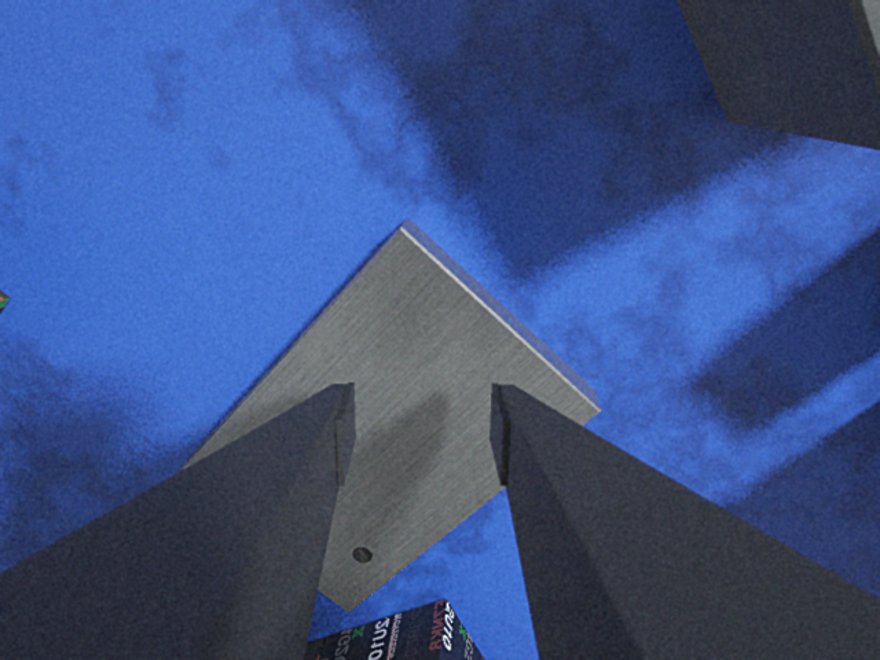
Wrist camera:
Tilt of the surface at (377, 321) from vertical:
90°
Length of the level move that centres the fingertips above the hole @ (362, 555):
6.2 cm
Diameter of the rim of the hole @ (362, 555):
0.6 cm
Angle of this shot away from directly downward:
23°
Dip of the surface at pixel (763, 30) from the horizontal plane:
90°
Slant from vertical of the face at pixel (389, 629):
0°
